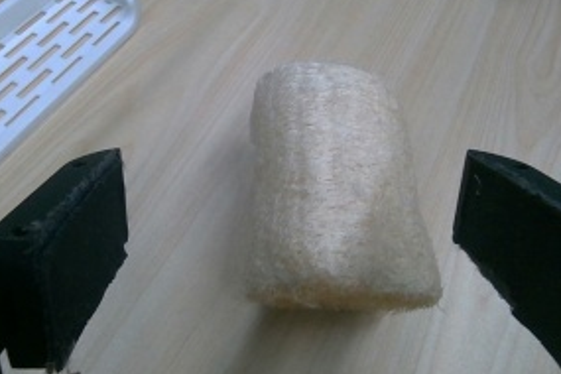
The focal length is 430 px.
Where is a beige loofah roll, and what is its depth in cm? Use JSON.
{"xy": [341, 252], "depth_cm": 12.0}
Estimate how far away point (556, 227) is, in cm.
7.1
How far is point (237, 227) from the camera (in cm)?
18.7
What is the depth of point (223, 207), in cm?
19.1
